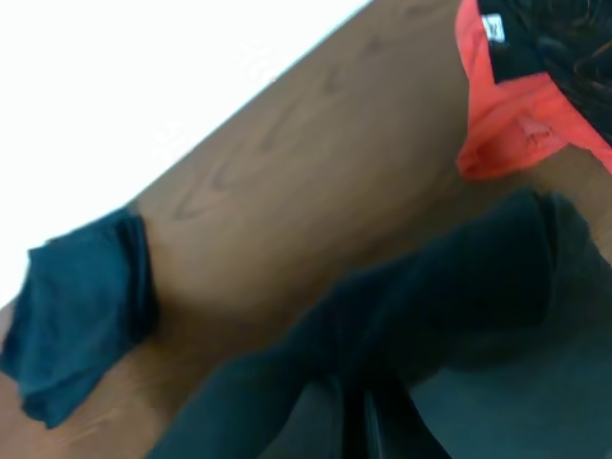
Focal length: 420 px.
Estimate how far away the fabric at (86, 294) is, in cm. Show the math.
Physical span ~ 31.7 cm
Endpoints: (8, 375), (145, 236)
Span in pixels = sqrt((145 - 8)**2 + (375 - 236)**2) = 195 px
Distance = focal length * physical span / span in pixels = 420 * 31.7 / 195 = 68.3 cm
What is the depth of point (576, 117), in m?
0.468
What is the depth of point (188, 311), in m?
0.658
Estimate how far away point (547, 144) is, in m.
0.479
